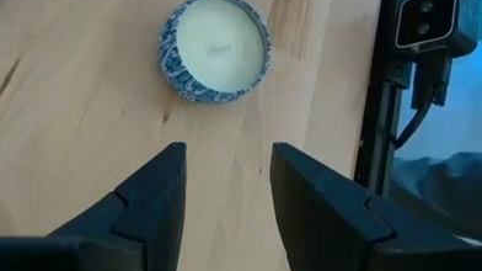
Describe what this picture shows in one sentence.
A dark two-fingered gripper is open above a light wooden surface, with a round blue-and-white patterned container holding something pale ahead of it and a dark device with a cable off to the right.
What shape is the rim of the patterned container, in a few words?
Round, like a circle
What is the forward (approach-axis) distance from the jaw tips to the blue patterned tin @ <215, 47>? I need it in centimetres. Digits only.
12.1
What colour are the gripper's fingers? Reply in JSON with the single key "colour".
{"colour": "black"}
